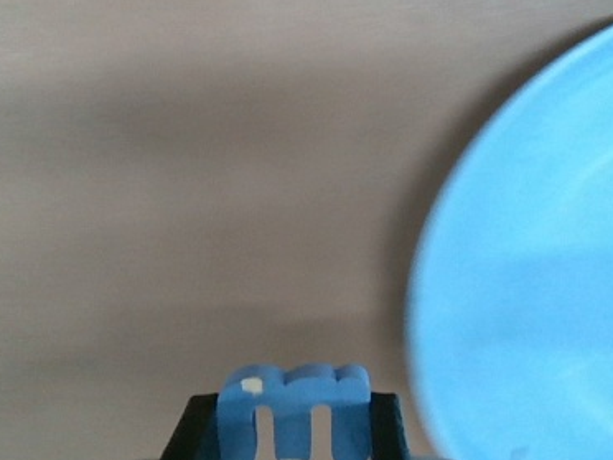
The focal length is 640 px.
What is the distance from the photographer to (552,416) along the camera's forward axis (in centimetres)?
22.6

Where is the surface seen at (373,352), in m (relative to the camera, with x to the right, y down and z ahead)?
(0.024, 0.043, 0.227)

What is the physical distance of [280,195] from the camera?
21.3cm

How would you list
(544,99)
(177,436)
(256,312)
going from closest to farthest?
(177,436), (544,99), (256,312)

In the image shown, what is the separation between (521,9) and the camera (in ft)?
0.62

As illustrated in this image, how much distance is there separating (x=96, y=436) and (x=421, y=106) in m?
0.17

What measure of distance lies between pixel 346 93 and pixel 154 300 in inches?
3.88

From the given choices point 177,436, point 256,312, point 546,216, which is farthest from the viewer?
point 256,312

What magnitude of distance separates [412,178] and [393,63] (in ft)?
0.12

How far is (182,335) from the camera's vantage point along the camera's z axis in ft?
0.76

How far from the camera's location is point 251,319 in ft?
0.74

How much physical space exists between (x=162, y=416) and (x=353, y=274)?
90 mm

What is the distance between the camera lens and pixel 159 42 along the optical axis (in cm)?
20.1

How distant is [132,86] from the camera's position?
0.675 feet

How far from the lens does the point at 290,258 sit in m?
0.22

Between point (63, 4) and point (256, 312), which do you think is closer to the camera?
point (63, 4)

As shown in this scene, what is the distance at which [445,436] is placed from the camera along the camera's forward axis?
8.26 inches

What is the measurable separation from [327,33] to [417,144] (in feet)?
0.15

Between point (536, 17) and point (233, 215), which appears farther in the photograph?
point (233, 215)

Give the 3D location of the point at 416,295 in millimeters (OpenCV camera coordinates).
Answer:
(34, 20, 194)

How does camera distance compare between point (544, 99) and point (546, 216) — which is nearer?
point (544, 99)

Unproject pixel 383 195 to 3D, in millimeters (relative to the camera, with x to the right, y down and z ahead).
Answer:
(26, -12, 210)

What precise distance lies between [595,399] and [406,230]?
0.09 metres
